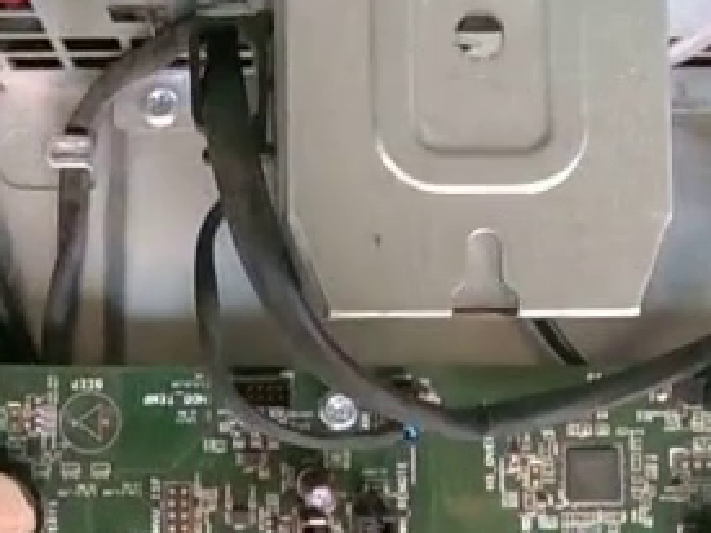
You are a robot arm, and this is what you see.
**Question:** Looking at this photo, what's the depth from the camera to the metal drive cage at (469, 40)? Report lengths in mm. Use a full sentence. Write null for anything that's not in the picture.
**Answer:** The depth at the metal drive cage at (469, 40) is 133 mm.

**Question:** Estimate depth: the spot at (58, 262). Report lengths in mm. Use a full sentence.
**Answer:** The depth at the spot at (58, 262) is 216 mm.

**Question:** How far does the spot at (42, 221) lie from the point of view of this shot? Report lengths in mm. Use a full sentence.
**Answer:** The distance between the lens and the spot at (42, 221) is 221 mm.

